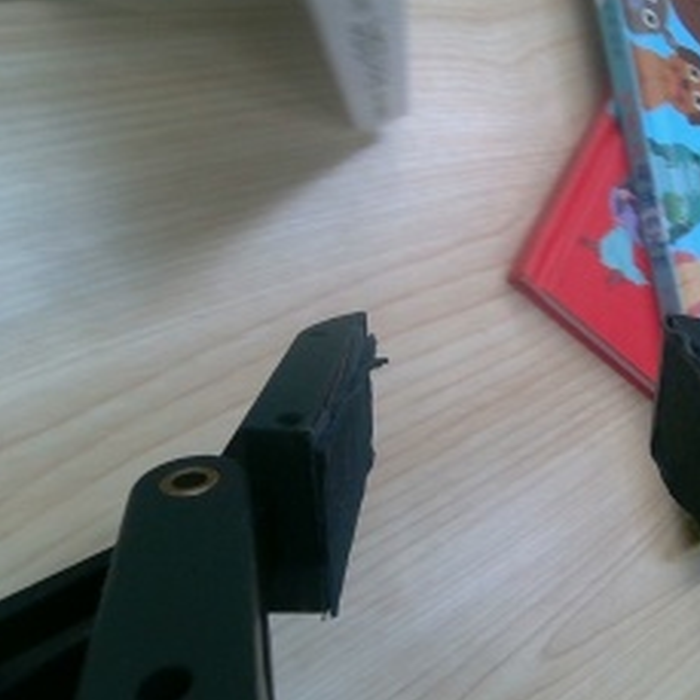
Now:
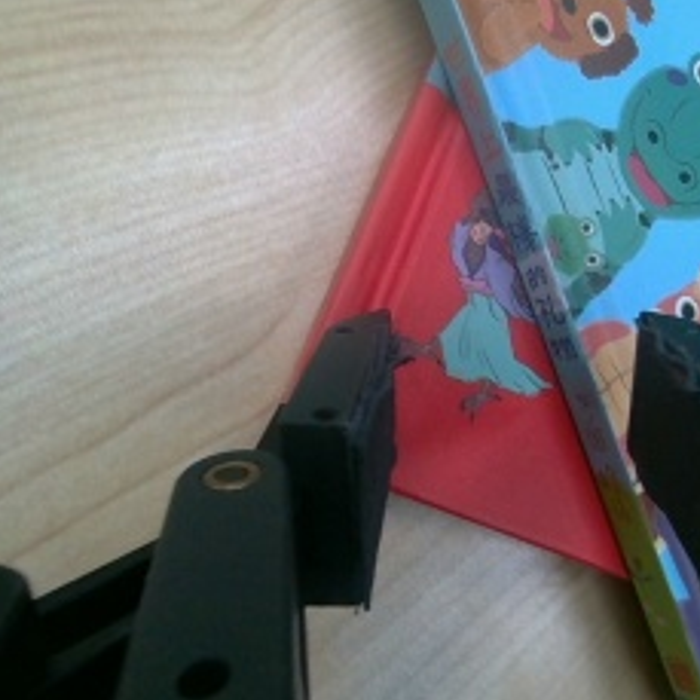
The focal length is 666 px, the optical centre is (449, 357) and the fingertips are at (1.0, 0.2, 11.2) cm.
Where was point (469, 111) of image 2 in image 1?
[628, 129]
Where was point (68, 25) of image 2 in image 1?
[441, 49]
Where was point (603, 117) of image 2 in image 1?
[696, 147]
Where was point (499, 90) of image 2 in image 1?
[648, 120]
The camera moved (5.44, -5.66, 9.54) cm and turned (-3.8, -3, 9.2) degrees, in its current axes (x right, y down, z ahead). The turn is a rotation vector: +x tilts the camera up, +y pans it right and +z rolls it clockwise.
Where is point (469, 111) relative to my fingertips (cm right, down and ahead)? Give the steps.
In image 1: (628, 129)
Lens distortion: small
Corrected for the turn = (628, 129) rotated by (3.8, 3, -9.2) degrees = (627, 45)
Shift in x = 627 - 469 = 158 px
Pixels from centre = 627 - 449 = 178 px
Depth = (focal length * move right - pixels from centre * move ahead) / shift = (666 * 5.44 - 178 * 9.54) / 158 = (3623.04 - 1698.12) / 158 = 1924.92 / 158 = 12.2 cm
Right of the camera = (x - centre x) * depth / focal length = (469 - 449) * 12.2 / 666 = 0.4 cm
Down from the camera = (y - centre y) * depth / focal length = (111 - 357) * 12.2 / 666 = -4.5 cm
From the fingertips = (right, down, depth) - fingertips = (0.4, -4.5, 12.2) - (1.0, 0.2, 11.2) = (-0.6, -4.7, 1.0) cm
If I closed now, would that point be between the fingertips? no
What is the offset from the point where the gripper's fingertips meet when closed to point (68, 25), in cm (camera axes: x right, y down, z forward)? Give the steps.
In image 1: (441, 49)
Lens distortion: small
Corrected for the turn = (441, 49) rotated by (3.8, 3, -9.2) degrees = (422, -3)
Shift in x = 422 - 68 = 354 px
Pixels from centre = 422 - 449 = -27 px
Depth = (focal length * move right - pixels from centre * move ahead) / shift = (666 * 5.44 - (-27) * 9.54) / 354 = (3623.04 - (-257.58)) / 354 = 3880.62 / 354 = 11.0 cm
Right of the camera = (x - centre x) * depth / focal length = (68 - 449) * 11.0 / 666 = -6.3 cm
Down from the camera = (y - centre y) * depth / focal length = (25 - 357) * 11.0 / 666 = -5.5 cm
From the fingertips = (right, down, depth) - fingertips = (-6.3, -5.5, 11.0) - (1.0, 0.2, 11.2) = (-7.3, -5.7, -0.2) cm
If I closed now, would that point be between the fingertips? no
